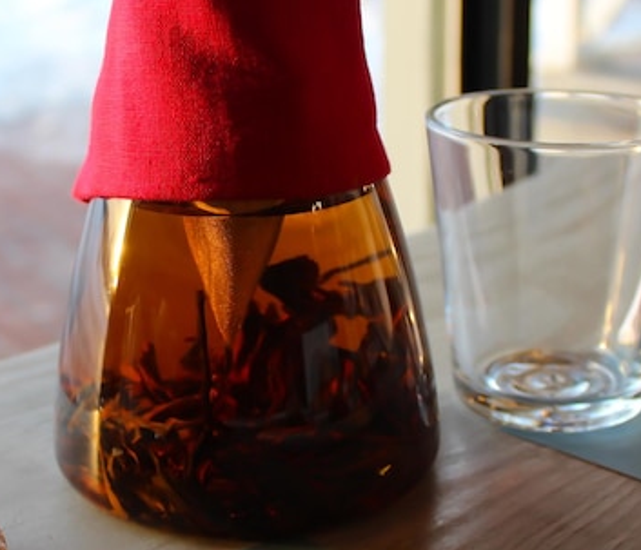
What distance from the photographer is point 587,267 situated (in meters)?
0.54

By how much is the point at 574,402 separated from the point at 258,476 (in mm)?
152

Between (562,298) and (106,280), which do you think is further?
(562,298)

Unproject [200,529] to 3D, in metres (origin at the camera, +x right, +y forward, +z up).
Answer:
(-0.04, 0.45, -0.08)

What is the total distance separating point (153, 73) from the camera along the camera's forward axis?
43cm

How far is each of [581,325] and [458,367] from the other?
2.0 inches

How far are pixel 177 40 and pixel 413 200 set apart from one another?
100 cm

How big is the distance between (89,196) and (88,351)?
51 millimetres

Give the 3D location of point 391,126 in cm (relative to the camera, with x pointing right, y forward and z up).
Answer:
(8, 148, 16)

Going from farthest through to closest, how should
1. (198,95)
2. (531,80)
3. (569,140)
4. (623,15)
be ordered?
(623,15), (531,80), (569,140), (198,95)

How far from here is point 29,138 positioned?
2.55m

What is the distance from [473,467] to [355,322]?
0.09 metres

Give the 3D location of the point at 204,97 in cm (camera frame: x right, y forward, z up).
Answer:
(-4, 42, 5)

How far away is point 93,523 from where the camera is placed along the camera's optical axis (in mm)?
461

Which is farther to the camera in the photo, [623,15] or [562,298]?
[623,15]

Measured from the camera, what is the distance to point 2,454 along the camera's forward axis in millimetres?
512

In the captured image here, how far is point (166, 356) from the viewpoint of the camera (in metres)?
0.43

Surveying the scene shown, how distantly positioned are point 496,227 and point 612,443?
0.09m

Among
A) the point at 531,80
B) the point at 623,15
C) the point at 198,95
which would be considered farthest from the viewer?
the point at 623,15

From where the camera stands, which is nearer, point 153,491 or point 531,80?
point 153,491

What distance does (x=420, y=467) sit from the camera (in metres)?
0.48

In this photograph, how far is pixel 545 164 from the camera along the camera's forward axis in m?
0.49

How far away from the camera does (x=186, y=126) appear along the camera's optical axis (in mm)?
421
